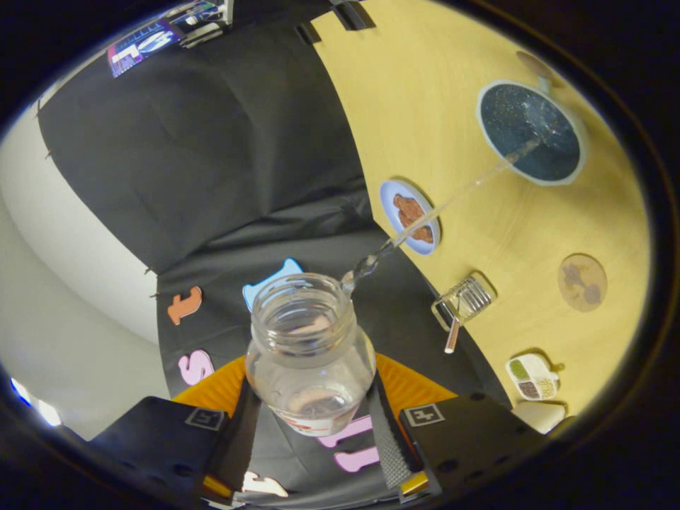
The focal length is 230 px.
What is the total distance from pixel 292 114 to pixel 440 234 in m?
0.810

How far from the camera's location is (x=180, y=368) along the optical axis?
0.783 metres

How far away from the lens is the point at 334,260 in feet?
2.822

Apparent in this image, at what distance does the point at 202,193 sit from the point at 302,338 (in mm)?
1193

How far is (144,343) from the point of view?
1941 millimetres

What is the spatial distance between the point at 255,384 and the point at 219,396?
0.020m

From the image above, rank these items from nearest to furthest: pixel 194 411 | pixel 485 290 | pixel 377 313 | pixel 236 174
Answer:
1. pixel 194 411
2. pixel 485 290
3. pixel 377 313
4. pixel 236 174

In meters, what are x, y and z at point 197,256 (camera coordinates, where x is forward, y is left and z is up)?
(1.220, 0.860, 0.001)

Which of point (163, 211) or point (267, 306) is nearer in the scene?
point (267, 306)

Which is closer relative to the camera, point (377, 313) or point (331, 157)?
point (377, 313)

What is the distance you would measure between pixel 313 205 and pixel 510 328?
98.5cm

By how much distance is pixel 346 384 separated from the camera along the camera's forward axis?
0.091 m

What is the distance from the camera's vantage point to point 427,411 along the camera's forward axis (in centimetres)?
6.5

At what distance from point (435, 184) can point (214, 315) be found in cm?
101.7

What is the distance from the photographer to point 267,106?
72.6 cm

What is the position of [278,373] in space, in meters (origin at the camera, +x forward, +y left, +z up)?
(0.087, 0.026, -0.060)

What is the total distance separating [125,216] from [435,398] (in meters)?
1.596

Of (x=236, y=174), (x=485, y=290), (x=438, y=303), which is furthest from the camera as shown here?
(x=236, y=174)

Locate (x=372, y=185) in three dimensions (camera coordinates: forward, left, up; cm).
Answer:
(66.3, -9.9, 23.9)

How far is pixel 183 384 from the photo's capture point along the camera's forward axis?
724 mm

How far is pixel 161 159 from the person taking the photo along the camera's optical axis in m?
0.759

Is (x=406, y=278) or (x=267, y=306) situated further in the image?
(x=406, y=278)

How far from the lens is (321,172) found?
1048mm
